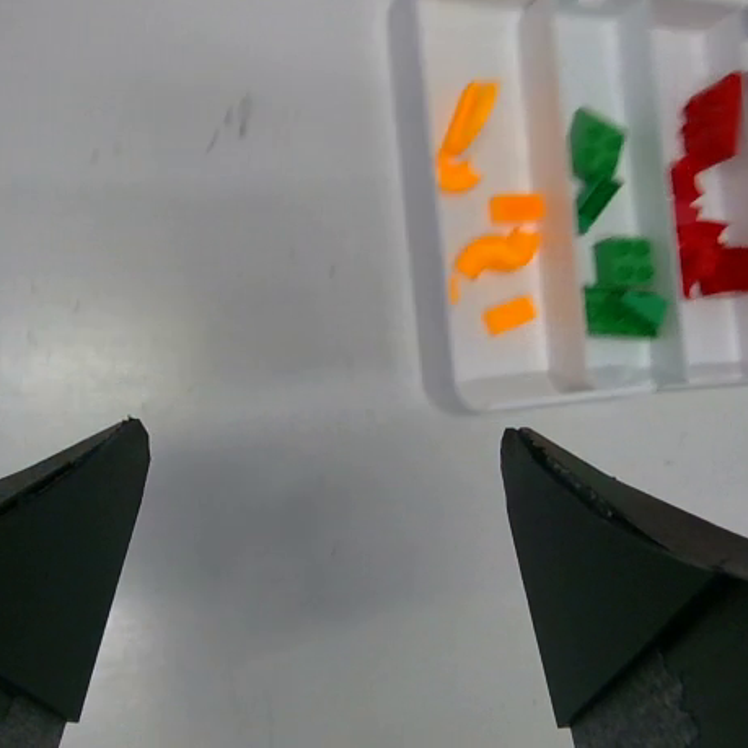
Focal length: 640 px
Looking at the gripper, is the white plastic tray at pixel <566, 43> off to its left or its right?
right
Should the TCP slide left or right to align with the curved orange lego at pixel <492, 251>?
right
The small orange plastic brick at pixel <519, 312> within 20cm of the fingers' ends?
no
